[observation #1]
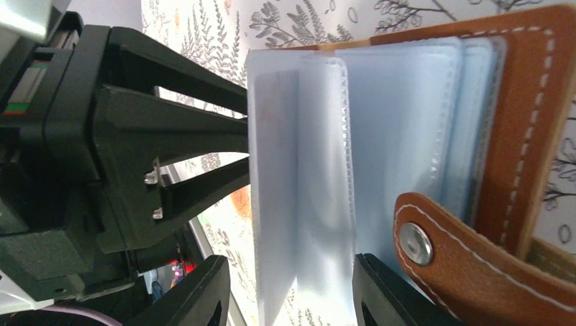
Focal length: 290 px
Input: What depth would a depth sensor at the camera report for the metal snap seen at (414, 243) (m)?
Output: around 0.071 m
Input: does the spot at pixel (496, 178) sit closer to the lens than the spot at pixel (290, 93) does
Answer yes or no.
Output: yes
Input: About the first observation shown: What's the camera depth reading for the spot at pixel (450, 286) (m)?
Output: around 0.064 m
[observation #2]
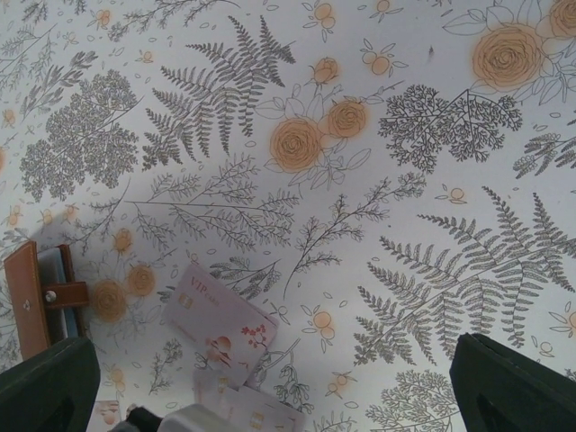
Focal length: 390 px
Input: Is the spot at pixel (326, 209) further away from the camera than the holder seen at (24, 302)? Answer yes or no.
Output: no
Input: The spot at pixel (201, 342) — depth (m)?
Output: around 0.301 m
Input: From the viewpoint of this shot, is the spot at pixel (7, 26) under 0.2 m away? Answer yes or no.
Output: no
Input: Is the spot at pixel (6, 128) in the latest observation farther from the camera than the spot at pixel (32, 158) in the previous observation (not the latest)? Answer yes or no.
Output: yes
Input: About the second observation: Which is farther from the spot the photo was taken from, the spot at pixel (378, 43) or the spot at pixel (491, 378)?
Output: the spot at pixel (378, 43)
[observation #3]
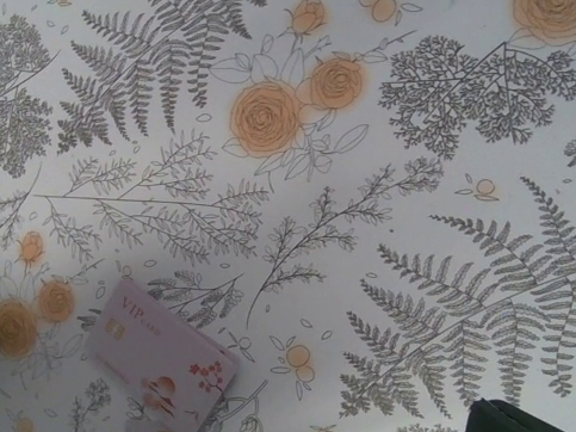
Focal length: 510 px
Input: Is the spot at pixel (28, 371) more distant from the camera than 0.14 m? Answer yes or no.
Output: yes
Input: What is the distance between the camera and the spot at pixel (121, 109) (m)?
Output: around 0.305 m
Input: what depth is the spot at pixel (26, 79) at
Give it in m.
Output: around 0.323 m
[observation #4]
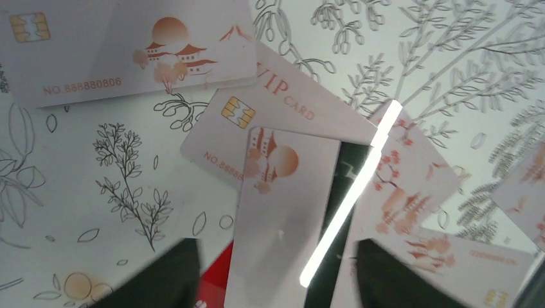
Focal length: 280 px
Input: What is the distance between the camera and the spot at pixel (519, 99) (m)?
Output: around 0.122 m
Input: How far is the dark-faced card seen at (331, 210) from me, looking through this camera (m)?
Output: around 0.121 m
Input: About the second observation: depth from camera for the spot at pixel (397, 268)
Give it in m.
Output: around 0.264 m
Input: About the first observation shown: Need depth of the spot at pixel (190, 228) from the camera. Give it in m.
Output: around 0.382 m
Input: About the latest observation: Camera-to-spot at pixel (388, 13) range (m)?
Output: around 0.109 m
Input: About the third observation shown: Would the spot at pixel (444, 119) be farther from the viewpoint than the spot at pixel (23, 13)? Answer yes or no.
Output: no
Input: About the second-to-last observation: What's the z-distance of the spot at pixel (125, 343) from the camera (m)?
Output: around 0.291 m
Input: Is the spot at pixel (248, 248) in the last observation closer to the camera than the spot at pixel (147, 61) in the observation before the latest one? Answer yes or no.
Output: yes
